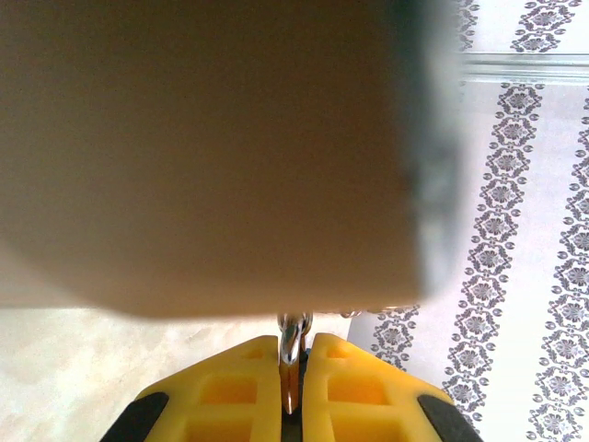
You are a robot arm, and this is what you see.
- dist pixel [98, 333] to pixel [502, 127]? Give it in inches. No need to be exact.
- Somewhere around 29 inches.
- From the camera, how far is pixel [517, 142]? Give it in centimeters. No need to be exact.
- The depth is 65 centimeters.
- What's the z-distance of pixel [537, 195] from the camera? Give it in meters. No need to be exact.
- It's roughly 0.63 meters from the lens.
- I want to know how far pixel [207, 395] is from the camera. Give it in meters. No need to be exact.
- About 0.07 meters from the camera.
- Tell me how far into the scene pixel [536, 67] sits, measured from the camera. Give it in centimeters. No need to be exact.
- Somewhere near 64 centimeters.
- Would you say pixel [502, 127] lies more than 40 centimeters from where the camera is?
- yes
